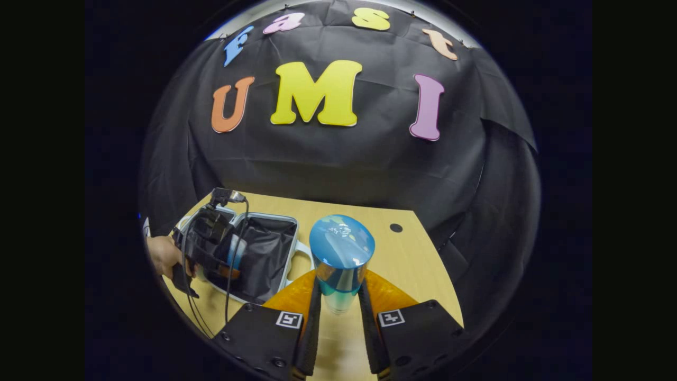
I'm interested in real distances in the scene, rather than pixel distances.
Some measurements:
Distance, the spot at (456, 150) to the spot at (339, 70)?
26.0 inches

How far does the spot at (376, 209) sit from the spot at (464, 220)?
23.4 inches

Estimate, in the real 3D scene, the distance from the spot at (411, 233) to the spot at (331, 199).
15.5 inches

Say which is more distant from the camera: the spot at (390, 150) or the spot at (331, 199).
the spot at (331, 199)

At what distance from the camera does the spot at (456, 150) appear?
24.6 inches

